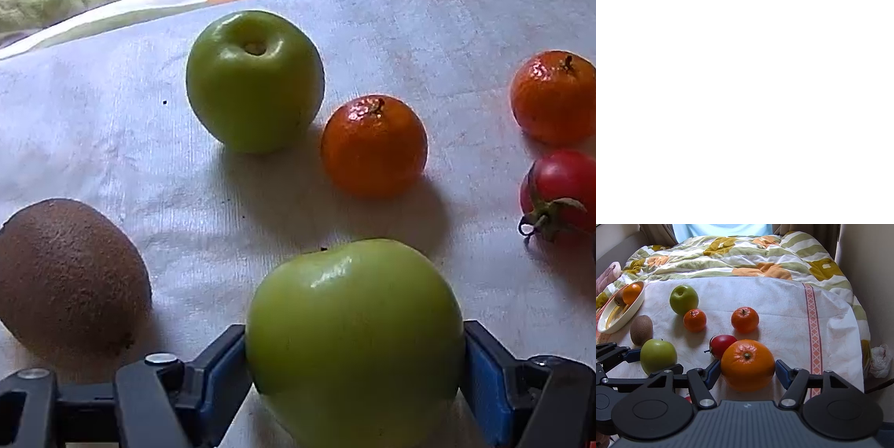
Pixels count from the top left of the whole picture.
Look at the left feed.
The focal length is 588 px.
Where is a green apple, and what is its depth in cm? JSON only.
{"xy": [355, 347], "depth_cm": 11.7}
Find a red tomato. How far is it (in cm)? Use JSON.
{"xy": [565, 190], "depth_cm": 18.2}
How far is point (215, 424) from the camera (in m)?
0.11
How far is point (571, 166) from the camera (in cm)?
18.6
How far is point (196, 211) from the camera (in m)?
0.21
